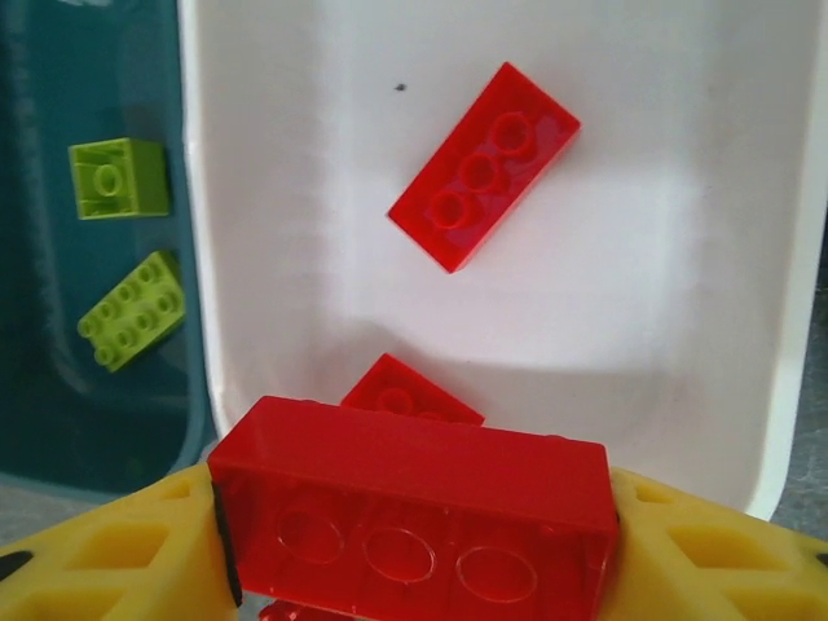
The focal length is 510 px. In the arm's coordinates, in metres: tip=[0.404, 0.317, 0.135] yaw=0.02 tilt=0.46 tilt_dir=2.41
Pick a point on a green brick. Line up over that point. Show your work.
Green brick: at (142, 309)
Going straight down, the gripper lands at: (421, 496)
Error right in the image ≈ -0.172 m
Error up in the image ≈ 0.013 m
Image right, in the arm's axes = (cos(yaw), sin(yaw)) = (cos(0.02), sin(0.02)) = (1.000, 0.020)
Image up, in the arm's axes = (-sin(yaw), cos(yaw)) = (-0.020, 1.000)
Move = error right × image right + error up × image up = -0.172 × (1.000, 0.020) + 0.013 × (-0.020, 1.000) = (-0.172, 0.010) m
Goal = tip + move = (0.404, 0.317) + (-0.172, 0.010) = (0.232, 0.327) m
Length of the move = √((-0.172)² + 0.010²) = 0.172 m
Lined up before the move (within 0.02 m)? 0.172 ≥ 0.02, so no
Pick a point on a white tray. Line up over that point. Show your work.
White tray: at (630, 313)
Going straight down, the gripper lands at: (421, 496)
Error right in the image ≈ 0.040 m
Error up in the image ≈ 0.019 m
Image right, in the arm's axes = (cos(yaw), sin(yaw)) = (cos(0.02), sin(0.02)) = (1.000, 0.020)
Image up, in the arm's axes = (-sin(yaw), cos(yaw)) = (-0.020, 1.000)
Move = error right × image right + error up × image up = 0.040 × (1.000, 0.020) + 0.019 × (-0.020, 1.000) = (0.040, 0.020) m
Goal = tip + move = (0.404, 0.317) + (0.040, 0.020) = (0.444, 0.337) m
Length of the move = √(0.040² + 0.020²) = 0.045 m
Lined up before the move (within 0.02 m)? 0.045 ≥ 0.02, so no
